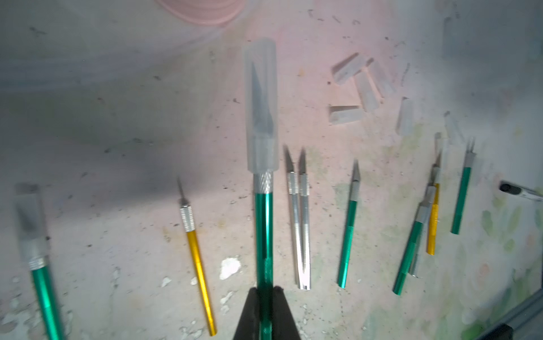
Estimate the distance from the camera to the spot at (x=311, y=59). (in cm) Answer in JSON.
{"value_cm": 18.5}
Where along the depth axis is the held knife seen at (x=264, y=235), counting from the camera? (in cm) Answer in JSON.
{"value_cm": 8.3}
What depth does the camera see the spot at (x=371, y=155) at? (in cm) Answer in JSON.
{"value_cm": 22.0}
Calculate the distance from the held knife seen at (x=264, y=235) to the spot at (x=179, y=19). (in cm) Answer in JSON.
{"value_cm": 16.3}
